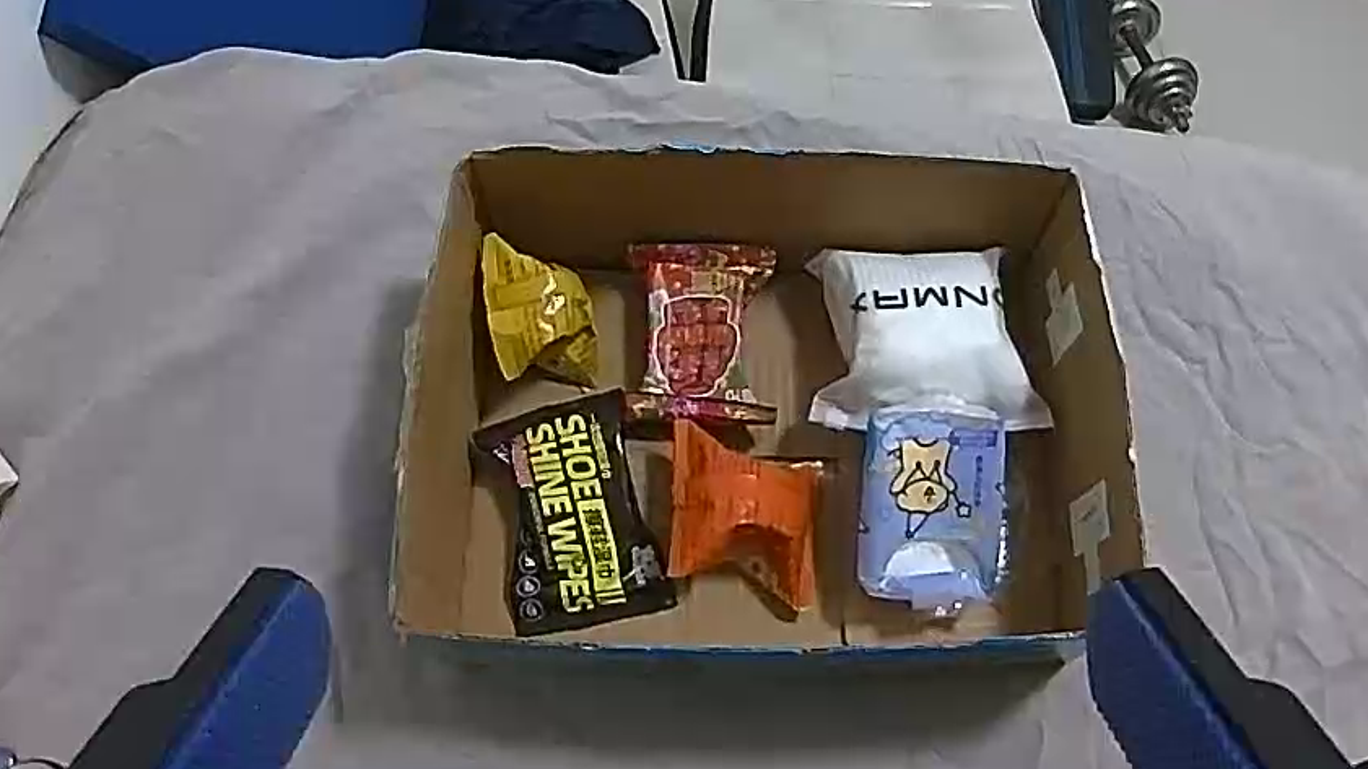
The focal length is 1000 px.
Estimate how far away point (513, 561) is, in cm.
49.0
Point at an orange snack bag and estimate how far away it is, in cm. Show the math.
Position in the image: (737, 506)
Endpoints: (670, 514), (813, 521)
Size in the image = √((813 - 670)² + (521 - 514)²) = 143 px
Real size ≈ 7.2 cm
Distance = focal length × real size / size in the image = 1000 × 7.2 / 143 = 50.3 cm
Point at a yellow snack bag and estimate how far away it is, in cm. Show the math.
Position in the image: (537, 308)
Endpoints: (483, 309), (589, 309)
Size in the image = 589 - 483 = 106 px
Real size ≈ 5.5 cm
Distance = focal length × real size / size in the image = 1000 × 5.5 / 106 = 51.9 cm
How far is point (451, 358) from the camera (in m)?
0.491
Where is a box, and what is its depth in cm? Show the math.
Position in the image: (565, 205)
Endpoints: (766, 652), (772, 153)
Size in the image = √((772 - 766)² + (652 - 153)²) = 499 px
Real size ≈ 25.5 cm
Distance = focal length × real size / size in the image = 1000 × 25.5 / 499 = 51.1 cm
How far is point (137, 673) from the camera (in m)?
0.446
